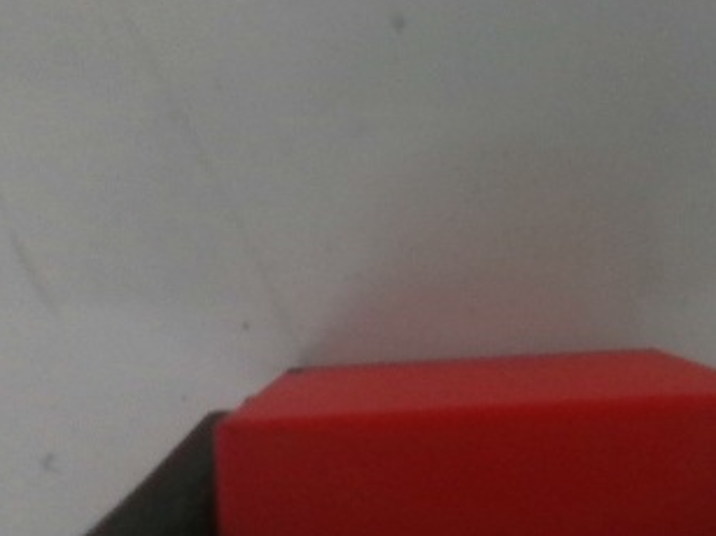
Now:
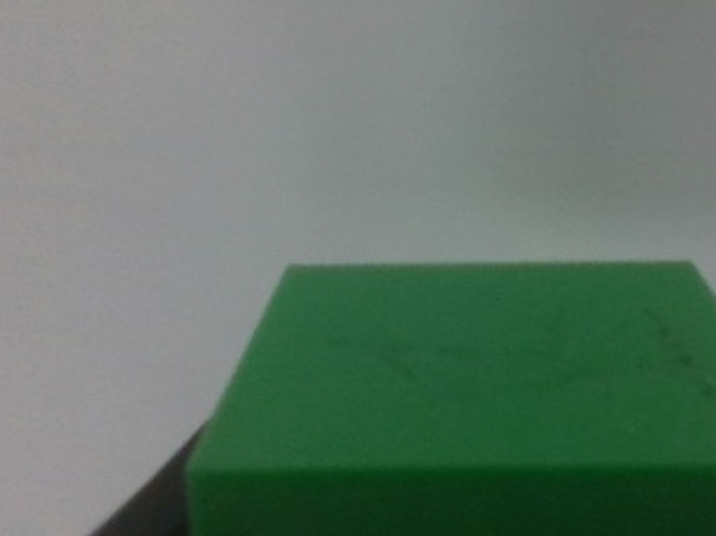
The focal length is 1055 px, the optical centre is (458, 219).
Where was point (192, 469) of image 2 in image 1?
on the gripper
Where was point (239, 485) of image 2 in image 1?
on the gripper
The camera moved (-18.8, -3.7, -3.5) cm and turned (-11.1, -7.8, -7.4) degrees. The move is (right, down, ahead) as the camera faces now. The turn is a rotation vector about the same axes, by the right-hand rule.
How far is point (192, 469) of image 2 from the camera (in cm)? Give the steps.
Match in image 1: it moves with the camera, so can't triangulate
Depth ≈ 8.7 cm
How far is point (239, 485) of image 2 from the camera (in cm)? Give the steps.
Match in image 1: it moves with the camera, so can't triangulate
Depth ≈ 8.5 cm
